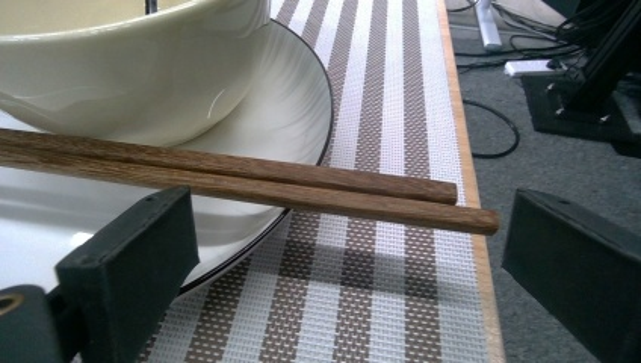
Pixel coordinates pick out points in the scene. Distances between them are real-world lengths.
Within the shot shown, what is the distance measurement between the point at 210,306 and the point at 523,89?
142.1 centimetres

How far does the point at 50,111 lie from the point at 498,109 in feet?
4.235

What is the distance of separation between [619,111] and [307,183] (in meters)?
1.502

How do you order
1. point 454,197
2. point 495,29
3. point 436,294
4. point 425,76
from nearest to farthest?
point 454,197 → point 436,294 → point 425,76 → point 495,29

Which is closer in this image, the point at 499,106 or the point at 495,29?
the point at 499,106

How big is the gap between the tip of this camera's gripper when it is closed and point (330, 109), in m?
0.038

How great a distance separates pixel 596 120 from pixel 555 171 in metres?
0.320

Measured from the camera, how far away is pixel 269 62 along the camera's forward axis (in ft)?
0.559

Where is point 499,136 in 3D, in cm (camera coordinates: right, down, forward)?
(58.7, -14.4, 106.8)

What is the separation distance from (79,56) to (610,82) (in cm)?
147.6

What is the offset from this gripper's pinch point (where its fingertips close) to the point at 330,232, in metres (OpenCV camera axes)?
(-0.005, 0.014, 0.017)

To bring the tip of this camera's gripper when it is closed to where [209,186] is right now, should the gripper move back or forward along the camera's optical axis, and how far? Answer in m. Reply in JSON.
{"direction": "back", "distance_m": 0.025}

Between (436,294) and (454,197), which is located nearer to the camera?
(454,197)

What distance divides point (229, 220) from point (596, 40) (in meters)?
1.736

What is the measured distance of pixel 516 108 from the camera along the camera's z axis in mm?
1157

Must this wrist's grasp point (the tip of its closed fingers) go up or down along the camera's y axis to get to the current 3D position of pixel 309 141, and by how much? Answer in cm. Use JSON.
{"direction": "up", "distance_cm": 2.3}

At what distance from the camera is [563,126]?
108.9cm

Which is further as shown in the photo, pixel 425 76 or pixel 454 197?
pixel 425 76

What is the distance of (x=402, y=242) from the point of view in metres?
0.127

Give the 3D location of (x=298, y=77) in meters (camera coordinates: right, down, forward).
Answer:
(-0.010, -0.049, 0.157)

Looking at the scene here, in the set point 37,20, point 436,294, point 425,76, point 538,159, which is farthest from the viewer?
point 538,159

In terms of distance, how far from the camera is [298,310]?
111 millimetres

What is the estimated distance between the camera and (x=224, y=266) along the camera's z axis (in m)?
0.086

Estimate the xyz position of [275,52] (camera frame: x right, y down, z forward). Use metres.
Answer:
(-0.023, -0.067, 0.169)

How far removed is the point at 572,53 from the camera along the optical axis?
1.354 m

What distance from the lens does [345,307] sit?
0.112 metres

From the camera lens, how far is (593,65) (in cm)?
109.4
